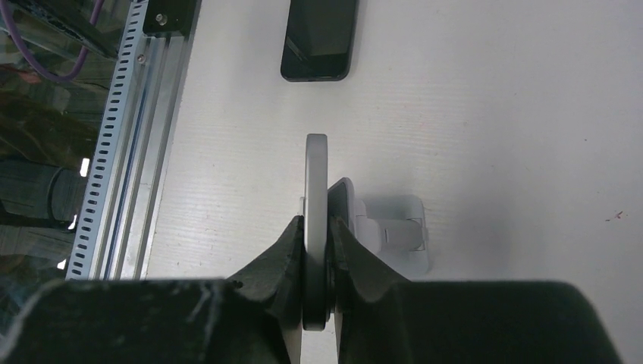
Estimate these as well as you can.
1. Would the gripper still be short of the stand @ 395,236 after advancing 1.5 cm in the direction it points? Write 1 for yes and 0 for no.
1
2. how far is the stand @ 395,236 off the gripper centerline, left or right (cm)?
right: 5.2 cm
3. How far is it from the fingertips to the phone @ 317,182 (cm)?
3.9 cm
